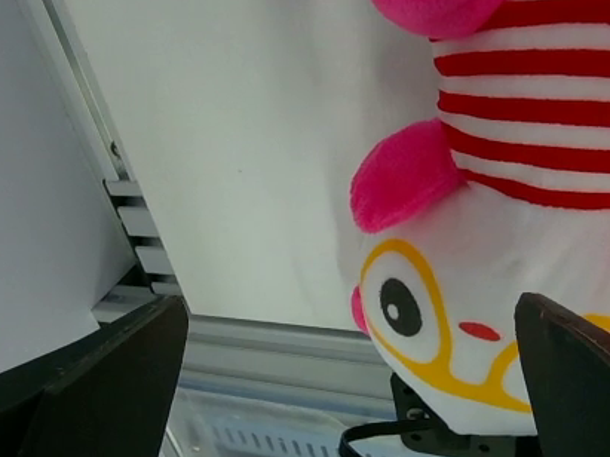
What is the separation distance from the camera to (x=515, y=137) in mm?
159

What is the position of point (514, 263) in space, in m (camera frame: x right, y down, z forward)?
(0.062, 0.010, 0.168)

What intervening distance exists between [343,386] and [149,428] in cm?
23.8

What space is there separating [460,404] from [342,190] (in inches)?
4.39

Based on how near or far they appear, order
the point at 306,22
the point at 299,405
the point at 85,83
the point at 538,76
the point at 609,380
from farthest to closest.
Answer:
the point at 299,405 → the point at 85,83 → the point at 306,22 → the point at 538,76 → the point at 609,380

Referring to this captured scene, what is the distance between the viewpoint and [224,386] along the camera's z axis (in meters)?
0.397

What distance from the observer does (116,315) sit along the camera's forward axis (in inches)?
15.68

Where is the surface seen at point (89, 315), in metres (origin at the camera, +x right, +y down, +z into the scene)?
(-0.146, 0.059, 0.404)

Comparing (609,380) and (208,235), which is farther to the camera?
(208,235)

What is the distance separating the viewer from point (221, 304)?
0.351m

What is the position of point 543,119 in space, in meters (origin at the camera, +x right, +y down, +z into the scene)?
(0.065, -0.030, 0.153)

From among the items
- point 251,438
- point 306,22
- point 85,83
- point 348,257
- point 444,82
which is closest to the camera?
point 444,82

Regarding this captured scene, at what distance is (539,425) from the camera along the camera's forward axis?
4.96 inches

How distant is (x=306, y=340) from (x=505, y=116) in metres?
0.213

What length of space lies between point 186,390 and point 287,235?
17.6cm

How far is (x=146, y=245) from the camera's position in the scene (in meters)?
0.378

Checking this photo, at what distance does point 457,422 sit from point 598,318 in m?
0.073

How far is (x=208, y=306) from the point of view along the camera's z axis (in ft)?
1.170

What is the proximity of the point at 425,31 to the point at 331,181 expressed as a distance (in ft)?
0.397

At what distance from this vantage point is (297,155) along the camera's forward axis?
0.268 meters

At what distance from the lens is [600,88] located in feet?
0.477

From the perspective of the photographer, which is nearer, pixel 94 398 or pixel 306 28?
pixel 94 398

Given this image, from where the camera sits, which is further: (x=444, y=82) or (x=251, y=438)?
(x=251, y=438)
